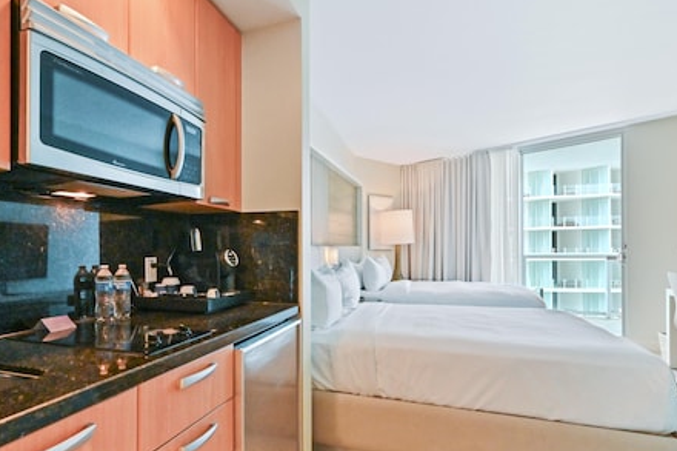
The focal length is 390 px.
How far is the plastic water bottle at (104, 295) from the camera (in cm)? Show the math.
Opposite edges: (104, 264), (105, 320)
Real size ≈ 20.2 cm
Size in the image = √((105 − 104)² + (320 − 264)²) = 56 px
Distance from the camera = focal length × real size ÷ size in the image = 390 × 20.2 ÷ 56 = 140.7 cm
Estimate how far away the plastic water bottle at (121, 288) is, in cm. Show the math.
Opposite edges: (122, 263), (122, 319)
Real size ≈ 20.8 cm
Size in the image = 319 − 263 = 56 px
Distance from the camera = focal length × real size ÷ size in the image = 390 × 20.8 ÷ 56 = 144.9 cm
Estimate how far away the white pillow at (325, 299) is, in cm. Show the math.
Opposite edges: (321, 270), (323, 328)
Real size ≈ 34.2 cm
Size in the image = √((323 − 321)² + (328 − 270)²) = 58 px
Distance from the camera = focal length × real size ÷ size in the image = 390 × 34.2 ÷ 58 = 230.0 cm
